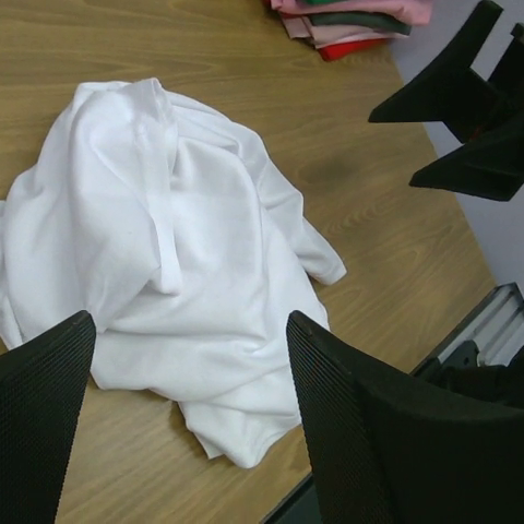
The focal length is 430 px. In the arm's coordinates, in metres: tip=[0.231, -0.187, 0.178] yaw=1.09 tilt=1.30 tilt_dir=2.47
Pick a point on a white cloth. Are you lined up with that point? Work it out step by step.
White cloth: pixel (197, 224)
Going straight down, the gripper lands at: (56, 373)
Error right in the image ≈ 0.077 m
Error up in the image ≈ 0.108 m
Image right, in the arm's axes = (cos(yaw), sin(yaw)) = (cos(1.09), sin(1.09)) = (0.462, 0.887)
Image up, in the arm's axes = (-sin(yaw), cos(yaw)) = (-0.887, 0.462)
Move = error right * image right + error up * image up = 0.077 * (0.462, 0.887) + 0.108 * (-0.887, 0.462) = (-0.060, 0.118) m
New position = tip + move = (0.231, -0.187) + (-0.060, 0.118) = (0.171, -0.069) m
Length of the move = sqrt((-0.060)^2 + 0.118^2) = 0.132 m
Lined up (within 0.02 m)? 0.132 >= 0.02, so no
